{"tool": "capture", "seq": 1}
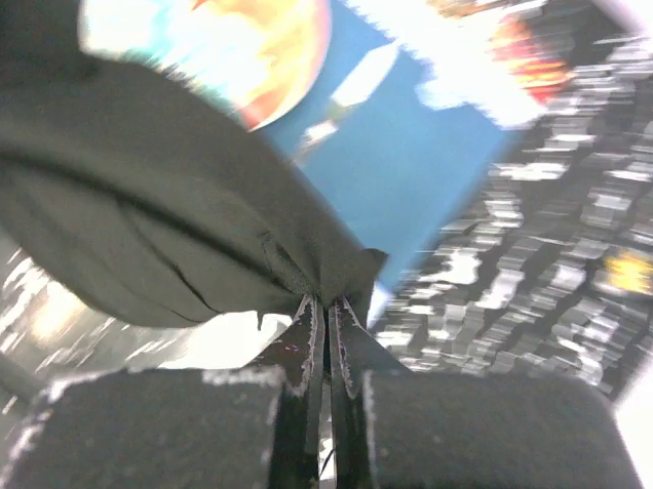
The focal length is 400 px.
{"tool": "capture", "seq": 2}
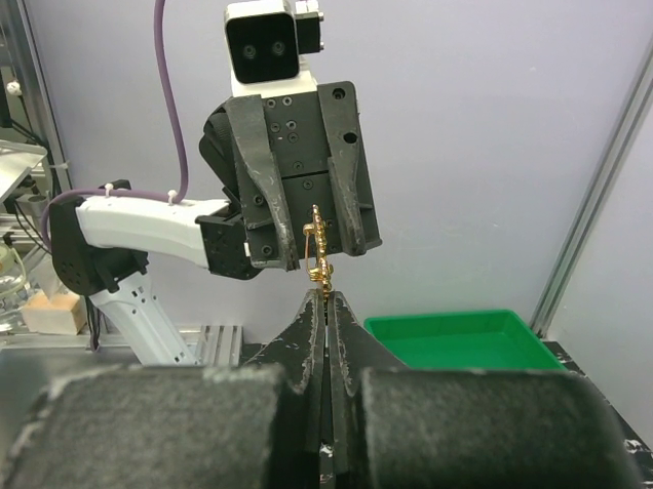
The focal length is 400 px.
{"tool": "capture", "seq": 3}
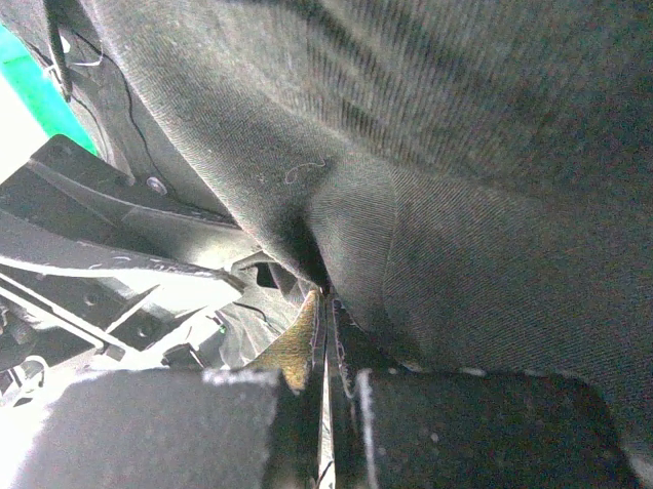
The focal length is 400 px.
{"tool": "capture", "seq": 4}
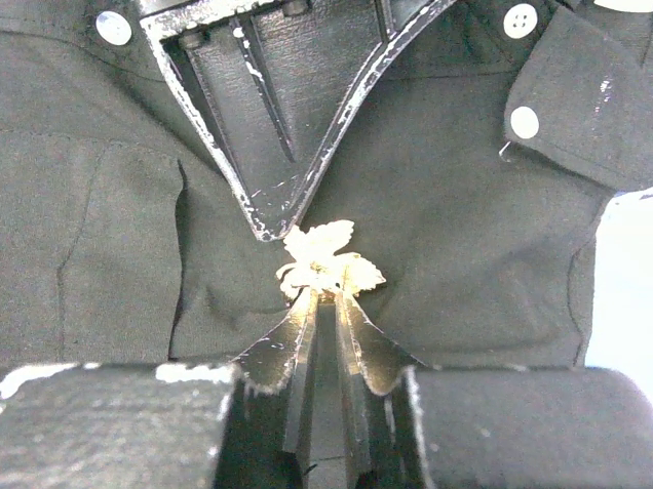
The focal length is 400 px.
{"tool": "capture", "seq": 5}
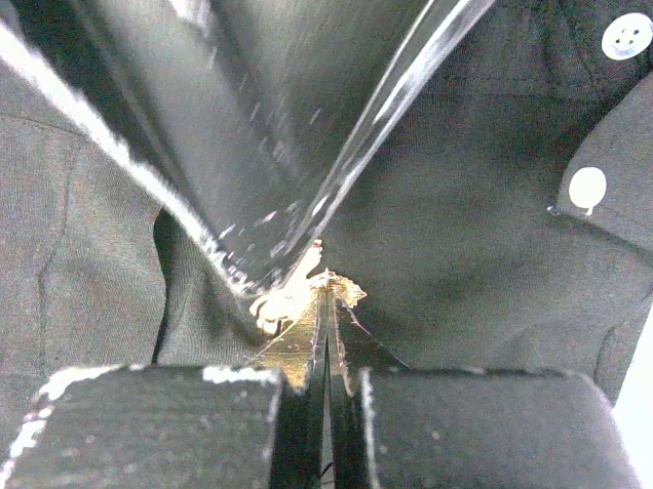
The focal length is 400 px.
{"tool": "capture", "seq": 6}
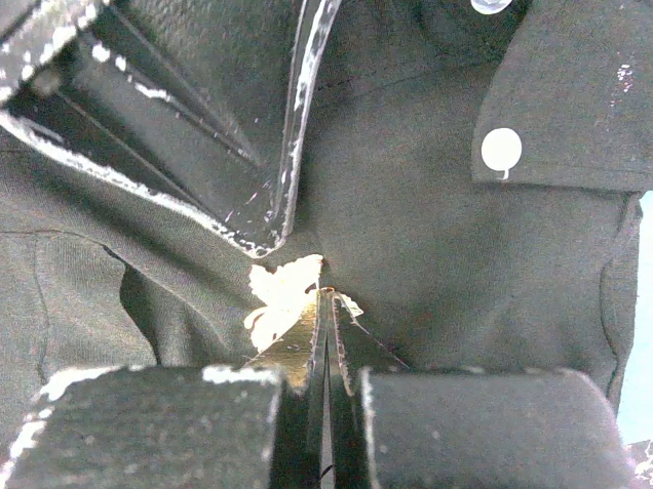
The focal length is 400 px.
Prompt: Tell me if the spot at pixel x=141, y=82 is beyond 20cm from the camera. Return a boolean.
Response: false

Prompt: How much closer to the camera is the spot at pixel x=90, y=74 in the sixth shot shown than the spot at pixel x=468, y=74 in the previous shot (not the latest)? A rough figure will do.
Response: 5cm

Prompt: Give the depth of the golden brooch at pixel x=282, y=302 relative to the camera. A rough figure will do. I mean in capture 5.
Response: 15cm

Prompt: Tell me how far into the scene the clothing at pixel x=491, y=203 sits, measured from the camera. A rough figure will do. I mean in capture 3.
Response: 7cm

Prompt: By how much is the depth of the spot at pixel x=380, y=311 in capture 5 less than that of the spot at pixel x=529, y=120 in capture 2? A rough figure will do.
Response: 59cm

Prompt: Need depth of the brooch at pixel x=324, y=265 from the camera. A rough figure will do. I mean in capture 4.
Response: 16cm

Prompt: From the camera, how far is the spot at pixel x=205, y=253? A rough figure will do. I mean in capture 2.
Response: 38cm

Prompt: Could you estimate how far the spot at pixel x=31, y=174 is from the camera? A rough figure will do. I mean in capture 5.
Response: 14cm

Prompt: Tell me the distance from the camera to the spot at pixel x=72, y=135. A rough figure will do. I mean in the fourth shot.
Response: 16cm

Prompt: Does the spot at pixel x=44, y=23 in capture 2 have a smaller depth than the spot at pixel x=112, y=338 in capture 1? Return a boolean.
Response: false

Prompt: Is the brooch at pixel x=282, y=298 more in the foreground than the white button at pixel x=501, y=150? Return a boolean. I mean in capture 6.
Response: false

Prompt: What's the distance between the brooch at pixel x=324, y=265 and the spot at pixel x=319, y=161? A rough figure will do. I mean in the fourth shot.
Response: 5cm

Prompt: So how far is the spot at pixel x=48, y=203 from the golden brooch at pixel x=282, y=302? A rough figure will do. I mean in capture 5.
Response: 9cm

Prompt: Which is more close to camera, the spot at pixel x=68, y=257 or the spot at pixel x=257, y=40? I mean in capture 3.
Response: the spot at pixel x=257, y=40

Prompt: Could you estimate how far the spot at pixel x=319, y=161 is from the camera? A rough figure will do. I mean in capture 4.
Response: 14cm

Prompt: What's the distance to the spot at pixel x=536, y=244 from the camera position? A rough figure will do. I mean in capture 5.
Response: 14cm

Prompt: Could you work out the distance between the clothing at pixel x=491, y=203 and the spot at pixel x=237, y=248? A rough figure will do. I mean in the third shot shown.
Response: 14cm

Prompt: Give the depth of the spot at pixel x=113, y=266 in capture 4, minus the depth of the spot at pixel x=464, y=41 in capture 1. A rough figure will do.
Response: -29cm

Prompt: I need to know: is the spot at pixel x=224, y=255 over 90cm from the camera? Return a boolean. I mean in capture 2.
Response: false

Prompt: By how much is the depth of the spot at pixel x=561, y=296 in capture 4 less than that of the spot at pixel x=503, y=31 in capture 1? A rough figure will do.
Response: 27cm

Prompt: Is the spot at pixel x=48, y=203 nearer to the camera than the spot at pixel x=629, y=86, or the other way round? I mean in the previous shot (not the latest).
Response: the spot at pixel x=629, y=86

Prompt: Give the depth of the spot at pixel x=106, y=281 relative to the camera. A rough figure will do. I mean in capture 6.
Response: 15cm

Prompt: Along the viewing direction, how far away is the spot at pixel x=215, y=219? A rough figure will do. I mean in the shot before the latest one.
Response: 8cm

